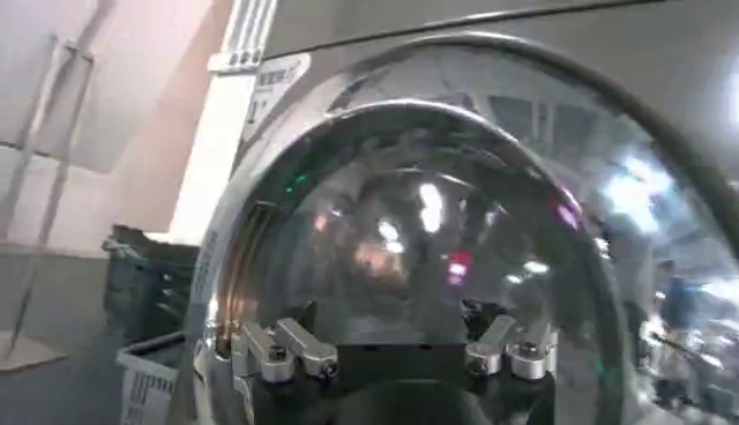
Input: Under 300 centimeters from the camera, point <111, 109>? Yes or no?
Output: Yes.
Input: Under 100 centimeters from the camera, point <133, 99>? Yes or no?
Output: No.
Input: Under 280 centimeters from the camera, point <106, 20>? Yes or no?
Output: Yes.
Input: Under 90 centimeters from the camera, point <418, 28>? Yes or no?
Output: Yes.
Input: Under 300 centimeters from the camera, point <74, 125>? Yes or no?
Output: Yes.
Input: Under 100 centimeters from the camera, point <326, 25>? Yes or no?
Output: Yes.
